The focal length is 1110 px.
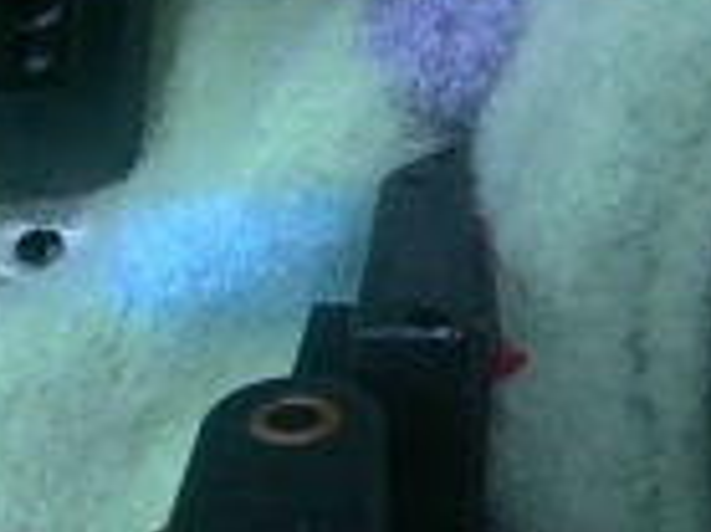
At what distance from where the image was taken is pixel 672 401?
0.259 feet

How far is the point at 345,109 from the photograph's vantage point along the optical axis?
0.311 ft

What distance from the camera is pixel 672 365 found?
0.080m

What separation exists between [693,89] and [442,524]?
3.8 cm

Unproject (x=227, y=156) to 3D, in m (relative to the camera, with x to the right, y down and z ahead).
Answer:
(-0.010, -0.009, 0.095)

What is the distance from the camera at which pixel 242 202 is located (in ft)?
0.307

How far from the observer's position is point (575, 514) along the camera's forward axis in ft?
0.257

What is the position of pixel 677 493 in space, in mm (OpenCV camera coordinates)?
(23, 16, 77)

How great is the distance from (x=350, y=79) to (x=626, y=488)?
1.63 inches

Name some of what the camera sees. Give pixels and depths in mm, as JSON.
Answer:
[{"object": "glove", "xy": [647, 109], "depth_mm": 81}]

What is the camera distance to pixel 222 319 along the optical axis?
0.092m

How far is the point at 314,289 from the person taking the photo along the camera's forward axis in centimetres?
9.4

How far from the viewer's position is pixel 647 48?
8.3 cm
